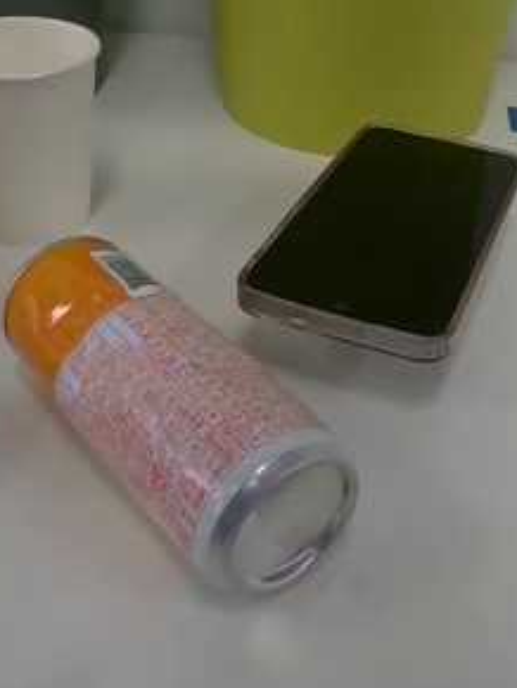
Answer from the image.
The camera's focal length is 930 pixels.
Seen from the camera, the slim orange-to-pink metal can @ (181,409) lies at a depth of 0.260 m.
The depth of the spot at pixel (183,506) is 0.249 m.
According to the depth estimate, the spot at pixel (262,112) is 0.510 m from the camera.
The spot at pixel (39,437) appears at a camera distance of 0.321 m.
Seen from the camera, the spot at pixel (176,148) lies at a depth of 0.506 m.
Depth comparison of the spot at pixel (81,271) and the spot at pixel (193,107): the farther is the spot at pixel (193,107).
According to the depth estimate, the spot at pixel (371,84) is 0.476 m from the camera.
